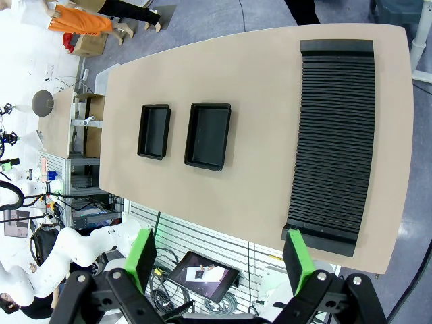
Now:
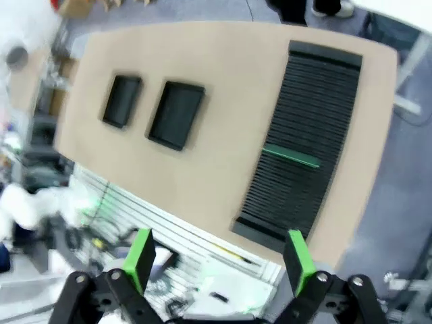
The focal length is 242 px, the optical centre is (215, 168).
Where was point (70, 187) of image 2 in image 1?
[123, 224]
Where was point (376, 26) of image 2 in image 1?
[382, 6]
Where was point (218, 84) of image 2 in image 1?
[243, 99]
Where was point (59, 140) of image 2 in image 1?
[103, 179]
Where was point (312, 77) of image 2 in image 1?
[330, 72]
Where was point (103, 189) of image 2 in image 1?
[155, 219]
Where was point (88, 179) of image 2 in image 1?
[139, 213]
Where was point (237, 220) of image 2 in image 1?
[285, 227]
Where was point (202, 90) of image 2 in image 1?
[228, 107]
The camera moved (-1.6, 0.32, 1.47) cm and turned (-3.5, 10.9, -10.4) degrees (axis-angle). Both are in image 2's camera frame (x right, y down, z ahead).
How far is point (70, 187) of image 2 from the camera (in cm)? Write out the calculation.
In image 1: (123, 224)
Lens distortion: too large to triangulate
Depth by eye: about 102.1 cm
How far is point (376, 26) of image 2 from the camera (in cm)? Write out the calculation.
In image 1: (382, 6)
Lens distortion: too large to triangulate
Depth by eye: about 81.5 cm
